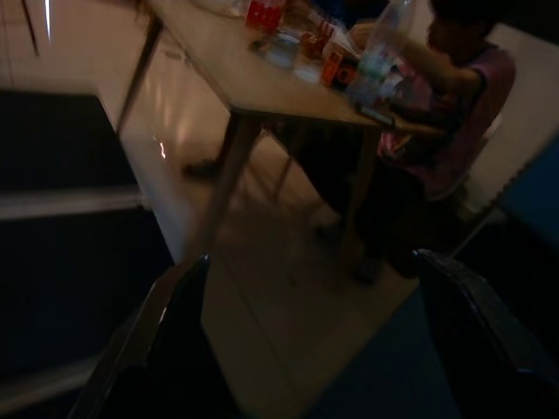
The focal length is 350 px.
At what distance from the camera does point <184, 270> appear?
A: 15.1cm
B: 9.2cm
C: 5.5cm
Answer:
B: 9.2cm
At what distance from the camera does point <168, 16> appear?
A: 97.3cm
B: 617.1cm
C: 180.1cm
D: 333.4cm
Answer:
A: 97.3cm
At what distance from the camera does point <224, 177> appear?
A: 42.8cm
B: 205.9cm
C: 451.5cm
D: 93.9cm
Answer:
D: 93.9cm
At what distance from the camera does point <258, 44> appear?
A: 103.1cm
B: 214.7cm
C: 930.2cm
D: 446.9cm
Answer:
A: 103.1cm
